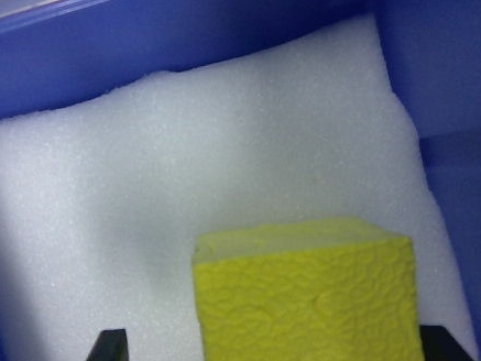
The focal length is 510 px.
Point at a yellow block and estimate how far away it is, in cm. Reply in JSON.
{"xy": [308, 313], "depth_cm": 13.3}
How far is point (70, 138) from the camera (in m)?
0.194
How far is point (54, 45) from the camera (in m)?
0.169
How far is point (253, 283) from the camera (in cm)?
13.4
